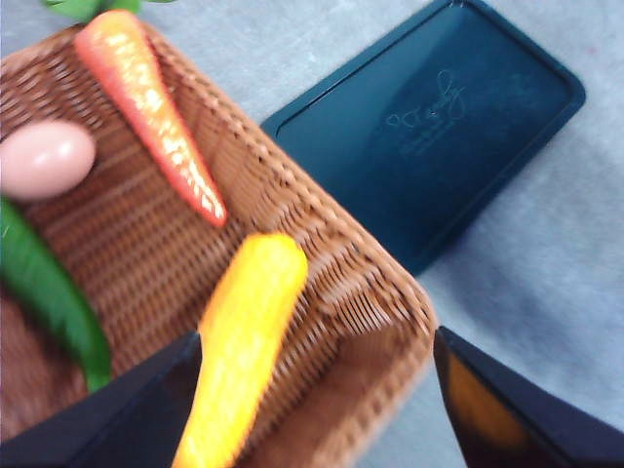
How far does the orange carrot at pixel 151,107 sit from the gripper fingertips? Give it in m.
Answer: 0.211 m
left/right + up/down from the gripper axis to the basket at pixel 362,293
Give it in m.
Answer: 0.025 m right / 0.055 m down
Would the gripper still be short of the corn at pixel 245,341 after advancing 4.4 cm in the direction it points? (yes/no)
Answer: Yes
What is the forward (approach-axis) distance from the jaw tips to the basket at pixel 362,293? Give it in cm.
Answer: 13.1 cm
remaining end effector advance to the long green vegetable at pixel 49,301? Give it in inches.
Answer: 4.3 in
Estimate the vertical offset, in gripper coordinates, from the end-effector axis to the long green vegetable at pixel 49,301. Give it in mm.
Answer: 48 mm down
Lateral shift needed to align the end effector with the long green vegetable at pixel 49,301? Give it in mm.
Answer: 148 mm left
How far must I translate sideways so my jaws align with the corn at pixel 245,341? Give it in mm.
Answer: 40 mm left
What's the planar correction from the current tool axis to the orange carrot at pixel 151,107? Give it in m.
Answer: 0.104 m left / 0.048 m up
